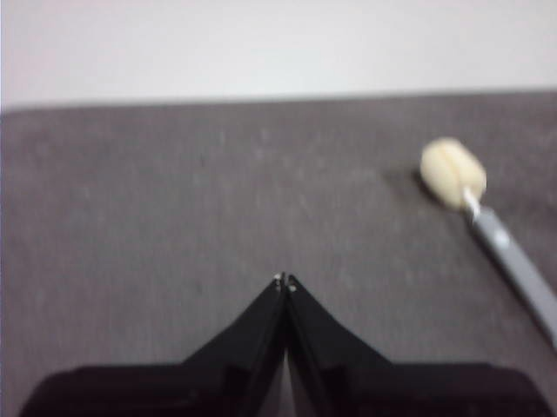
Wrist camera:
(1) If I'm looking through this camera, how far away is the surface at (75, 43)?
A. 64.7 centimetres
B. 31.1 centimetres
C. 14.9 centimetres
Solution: A
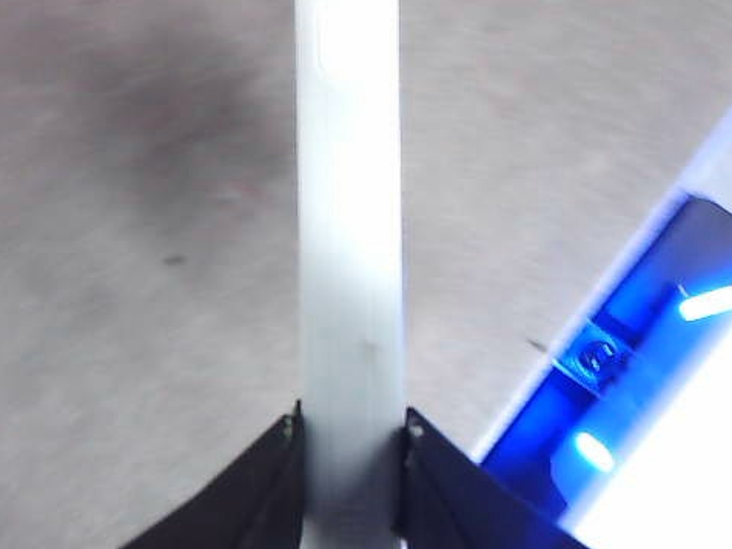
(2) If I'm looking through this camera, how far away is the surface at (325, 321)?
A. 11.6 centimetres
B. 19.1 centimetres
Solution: A
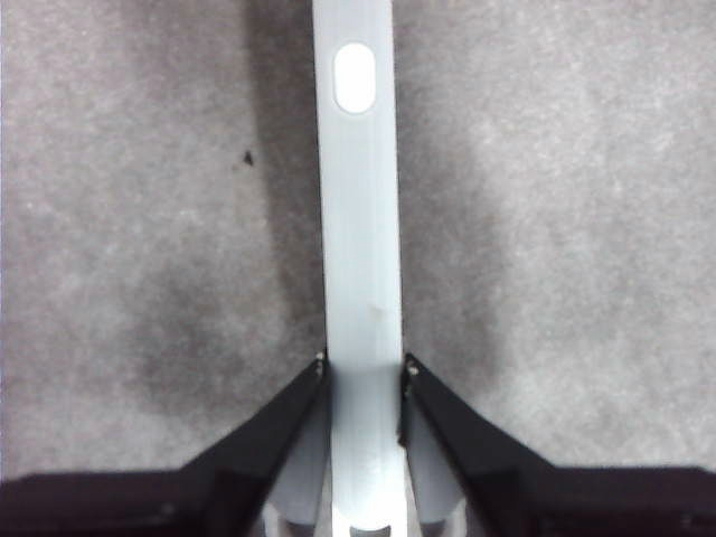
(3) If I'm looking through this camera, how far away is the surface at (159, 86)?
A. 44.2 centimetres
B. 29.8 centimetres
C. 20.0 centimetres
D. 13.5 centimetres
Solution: D
